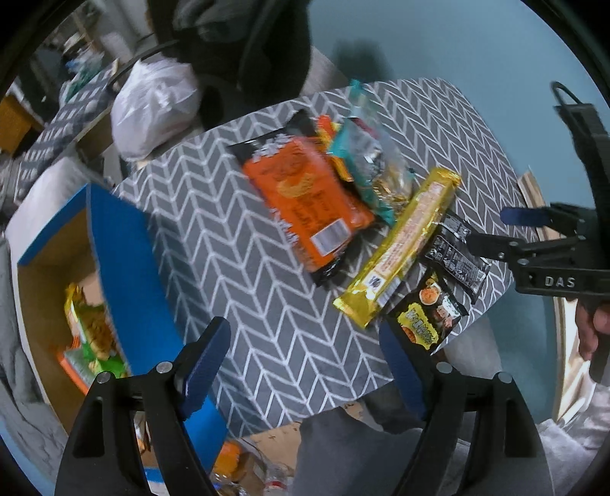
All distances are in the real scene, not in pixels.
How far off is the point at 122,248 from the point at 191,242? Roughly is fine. Approximately 8 cm.
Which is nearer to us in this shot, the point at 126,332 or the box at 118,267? That's the point at 126,332.
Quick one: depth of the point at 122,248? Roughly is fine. Looks like 17 cm.
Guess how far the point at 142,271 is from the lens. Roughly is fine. That's 20 cm.
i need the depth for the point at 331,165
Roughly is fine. It's roughly 20 cm from the lens.
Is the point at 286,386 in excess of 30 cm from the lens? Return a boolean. false
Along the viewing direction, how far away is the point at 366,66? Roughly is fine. Depth: 48 cm.
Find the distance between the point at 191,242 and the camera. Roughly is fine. Its depth is about 24 cm.
